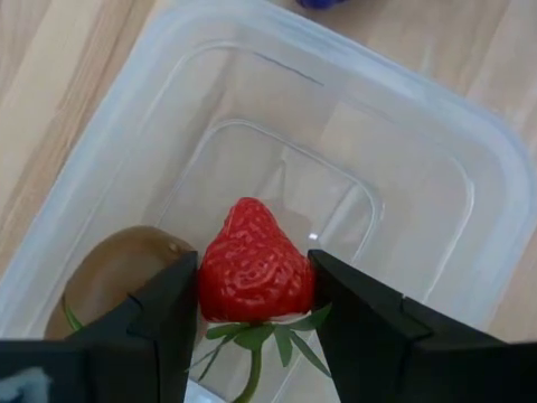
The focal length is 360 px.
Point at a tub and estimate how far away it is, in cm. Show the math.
Pixel: (440, 168)
Edges: (62, 170), (529, 159)
Size in pixels = √((529 - 62)² + (170 - 159)²) = 467 px
Actual size ≈ 19.7 cm
Distance from the camera = focal length × actual size / size in pixels = 360 × 19.7 / 467 = 15.2 cm
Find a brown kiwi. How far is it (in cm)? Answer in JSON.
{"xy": [110, 274], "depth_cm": 11.7}
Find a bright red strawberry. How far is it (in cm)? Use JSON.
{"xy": [256, 266], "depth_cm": 9.0}
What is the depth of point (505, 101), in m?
0.148
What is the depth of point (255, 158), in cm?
15.5
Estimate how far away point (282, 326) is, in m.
0.089
